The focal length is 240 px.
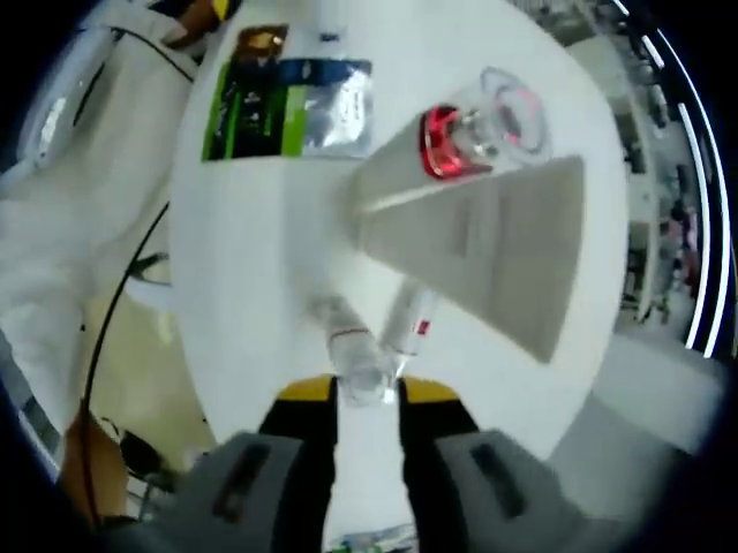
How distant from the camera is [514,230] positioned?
6.1 centimetres

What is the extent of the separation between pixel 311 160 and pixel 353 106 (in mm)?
69

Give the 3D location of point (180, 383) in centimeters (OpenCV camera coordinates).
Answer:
(-92.2, 54.6, 83.7)

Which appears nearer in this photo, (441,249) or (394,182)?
(441,249)

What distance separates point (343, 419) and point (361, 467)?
12.5 centimetres

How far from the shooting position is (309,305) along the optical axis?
219mm

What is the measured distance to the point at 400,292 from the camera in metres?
0.240

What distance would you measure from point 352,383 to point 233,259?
0.517ft

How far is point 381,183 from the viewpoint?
155mm

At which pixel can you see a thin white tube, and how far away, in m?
(405,325), 0.223 m

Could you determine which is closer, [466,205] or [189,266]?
[466,205]

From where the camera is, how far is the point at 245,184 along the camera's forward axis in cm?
18.4

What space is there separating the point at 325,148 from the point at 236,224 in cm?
10.4

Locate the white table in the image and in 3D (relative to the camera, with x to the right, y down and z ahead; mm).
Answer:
(254, 254), at (-99, -17, 197)

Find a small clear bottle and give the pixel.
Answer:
(355, 355)

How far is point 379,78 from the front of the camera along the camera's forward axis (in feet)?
0.634

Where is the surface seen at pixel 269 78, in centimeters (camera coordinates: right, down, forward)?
(-9.5, -18.9, 16.4)

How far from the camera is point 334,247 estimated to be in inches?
8.49

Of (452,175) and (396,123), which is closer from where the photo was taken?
(452,175)

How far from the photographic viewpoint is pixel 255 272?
200 millimetres
